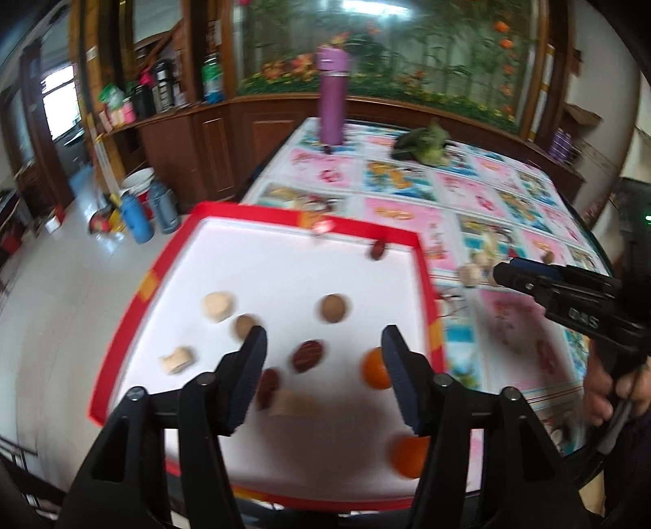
Is point (x=406, y=475) more distant from the camera than 0.052 m? Write 1 for yes and 0 for no.
Answer:
1
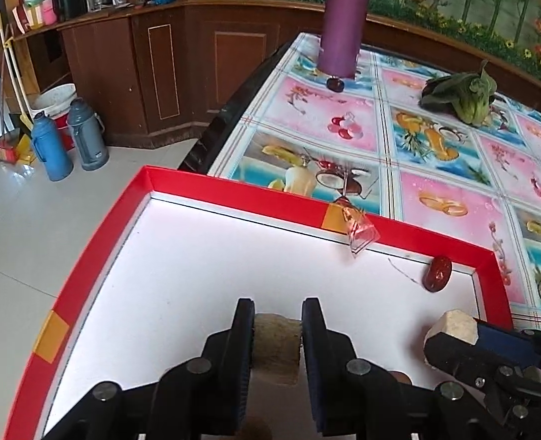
Is point (x=72, y=252) more distant from the camera than 0.6 m? Write 1 for yes and 0 for no.
Answer:
1
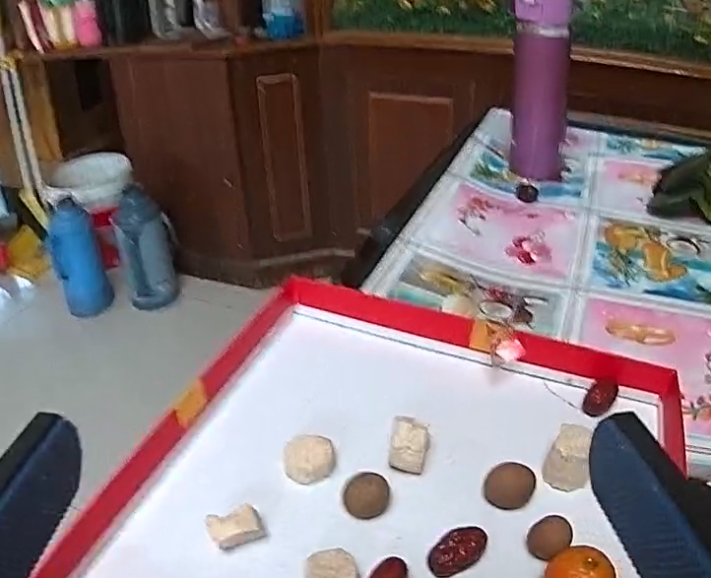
Is point (x=241, y=255) more distant from the camera than 0.8 m? Write 1 for yes and 0 for no.
Answer:
1
